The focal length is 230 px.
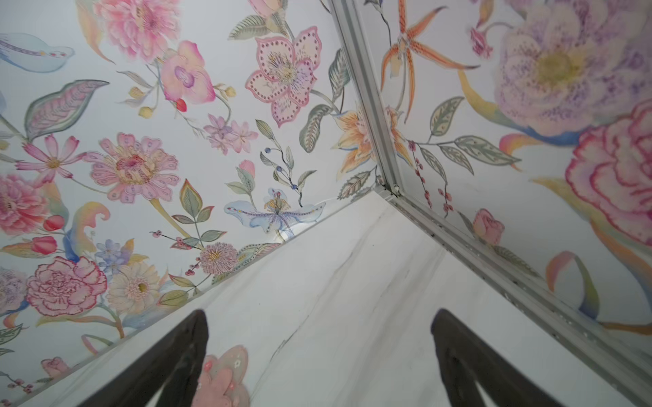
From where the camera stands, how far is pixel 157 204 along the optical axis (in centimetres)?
49.0

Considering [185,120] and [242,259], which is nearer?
[185,120]

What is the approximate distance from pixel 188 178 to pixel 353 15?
1.455 ft

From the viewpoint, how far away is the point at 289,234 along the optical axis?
1.927 feet

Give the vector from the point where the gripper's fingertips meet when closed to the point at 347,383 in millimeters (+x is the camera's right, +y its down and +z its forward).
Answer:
(38, 167, 182)

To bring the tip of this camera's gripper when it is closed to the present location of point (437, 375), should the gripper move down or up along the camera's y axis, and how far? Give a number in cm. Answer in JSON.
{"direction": "down", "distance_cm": 13.6}

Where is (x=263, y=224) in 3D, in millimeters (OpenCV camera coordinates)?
(-136, 74, 571)

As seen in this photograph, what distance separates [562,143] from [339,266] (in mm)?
329

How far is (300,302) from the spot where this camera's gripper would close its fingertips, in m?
0.329

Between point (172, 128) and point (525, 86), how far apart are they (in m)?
0.530

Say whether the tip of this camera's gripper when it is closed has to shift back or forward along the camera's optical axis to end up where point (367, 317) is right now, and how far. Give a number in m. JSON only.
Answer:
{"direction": "forward", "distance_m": 0.233}

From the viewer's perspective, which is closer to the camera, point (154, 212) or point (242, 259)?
point (154, 212)

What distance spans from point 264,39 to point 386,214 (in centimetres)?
39.6

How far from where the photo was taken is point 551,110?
8.07 inches

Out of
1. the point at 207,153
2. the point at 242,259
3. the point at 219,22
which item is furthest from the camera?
the point at 242,259

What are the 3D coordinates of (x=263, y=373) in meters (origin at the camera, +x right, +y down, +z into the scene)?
(-0.078, 0.244, 0.328)

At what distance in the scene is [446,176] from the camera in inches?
15.50

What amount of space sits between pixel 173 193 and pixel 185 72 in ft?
0.761

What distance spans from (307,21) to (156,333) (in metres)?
0.679

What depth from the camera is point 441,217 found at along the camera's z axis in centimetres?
47.1

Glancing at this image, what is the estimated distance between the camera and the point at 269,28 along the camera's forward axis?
16.51 inches

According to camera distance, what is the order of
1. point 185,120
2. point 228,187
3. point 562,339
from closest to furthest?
point 562,339, point 185,120, point 228,187

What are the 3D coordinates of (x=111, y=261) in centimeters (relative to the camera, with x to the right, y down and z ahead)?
(-45.5, 14.3, 50.4)

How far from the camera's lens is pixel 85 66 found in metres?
0.377

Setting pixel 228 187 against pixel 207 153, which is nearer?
pixel 207 153

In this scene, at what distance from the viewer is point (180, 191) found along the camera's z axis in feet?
1.613

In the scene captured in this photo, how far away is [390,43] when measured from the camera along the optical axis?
14.42 inches
